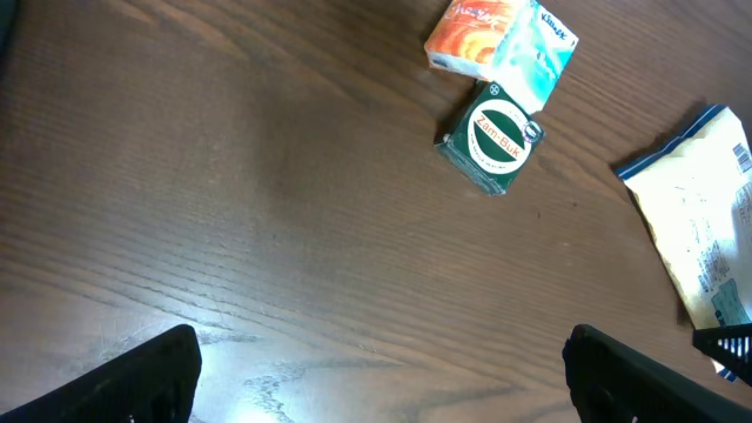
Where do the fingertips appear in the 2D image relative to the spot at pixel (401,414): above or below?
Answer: above
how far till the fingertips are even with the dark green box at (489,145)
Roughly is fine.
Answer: roughly 21 centimeters
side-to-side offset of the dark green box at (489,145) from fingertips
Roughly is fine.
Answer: right: 8 centimeters
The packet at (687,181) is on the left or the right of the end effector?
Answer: right
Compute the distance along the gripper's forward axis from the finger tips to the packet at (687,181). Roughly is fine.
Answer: roughly 25 centimeters
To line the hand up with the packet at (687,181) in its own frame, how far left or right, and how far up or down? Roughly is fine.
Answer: right: 28 centimeters, down: 6 centimeters
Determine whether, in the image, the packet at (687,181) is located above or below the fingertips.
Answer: above
